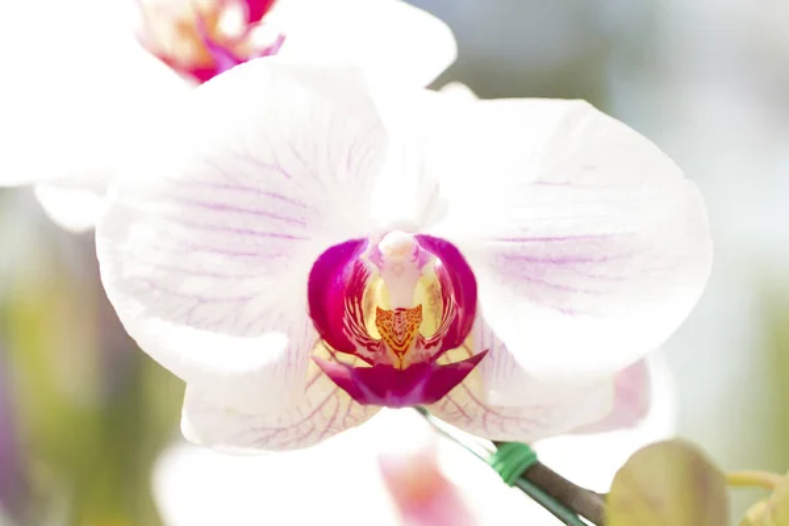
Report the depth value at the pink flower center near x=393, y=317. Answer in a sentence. The distance between the lens and the pink flower center near x=393, y=317 is 21.9 cm.
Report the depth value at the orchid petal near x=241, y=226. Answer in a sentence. The distance between the lens and the orchid petal near x=241, y=226 is 20.2 cm.
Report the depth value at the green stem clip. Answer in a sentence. The distance between the lens and the green stem clip is 22.7 cm.
